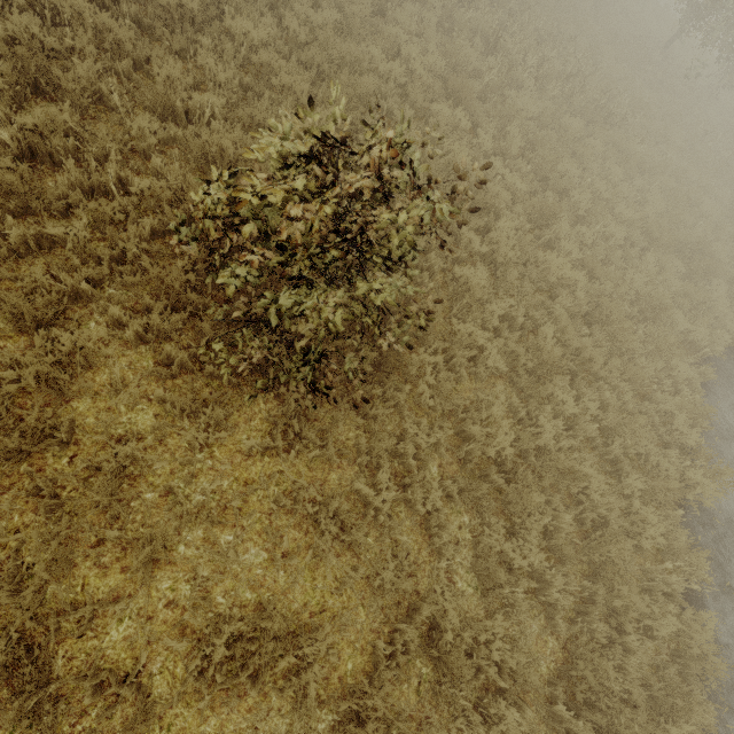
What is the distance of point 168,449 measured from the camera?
12.2ft

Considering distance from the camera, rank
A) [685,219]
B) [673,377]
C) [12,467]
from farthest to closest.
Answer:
[685,219]
[673,377]
[12,467]

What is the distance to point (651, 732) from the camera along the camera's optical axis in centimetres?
409

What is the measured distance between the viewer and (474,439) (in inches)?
194

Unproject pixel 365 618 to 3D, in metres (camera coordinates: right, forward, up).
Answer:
(-0.02, 3.80, -2.60)

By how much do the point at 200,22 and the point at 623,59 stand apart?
18097mm

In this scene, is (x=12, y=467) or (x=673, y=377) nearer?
(x=12, y=467)

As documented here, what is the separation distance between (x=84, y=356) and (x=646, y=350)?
9.06m

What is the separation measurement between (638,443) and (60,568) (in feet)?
25.1

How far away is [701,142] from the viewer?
15164 millimetres

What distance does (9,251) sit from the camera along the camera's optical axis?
3.78 m

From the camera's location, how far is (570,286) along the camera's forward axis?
725 cm

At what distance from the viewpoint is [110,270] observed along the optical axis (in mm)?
4168

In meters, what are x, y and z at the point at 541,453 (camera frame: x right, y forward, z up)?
(2.54, 5.33, -1.26)

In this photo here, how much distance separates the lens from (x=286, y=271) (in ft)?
10.4

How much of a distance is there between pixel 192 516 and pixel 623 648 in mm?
5493

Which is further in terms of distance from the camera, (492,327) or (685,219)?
(685,219)

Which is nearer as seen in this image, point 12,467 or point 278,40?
point 12,467

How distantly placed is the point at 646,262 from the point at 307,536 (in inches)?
383

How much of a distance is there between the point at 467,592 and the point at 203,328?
4271 mm

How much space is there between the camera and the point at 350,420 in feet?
14.2

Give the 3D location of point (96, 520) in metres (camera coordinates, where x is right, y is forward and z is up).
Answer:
(-2.42, 3.28, -1.37)

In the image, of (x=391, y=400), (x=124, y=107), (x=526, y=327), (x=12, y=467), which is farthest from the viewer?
(x=526, y=327)
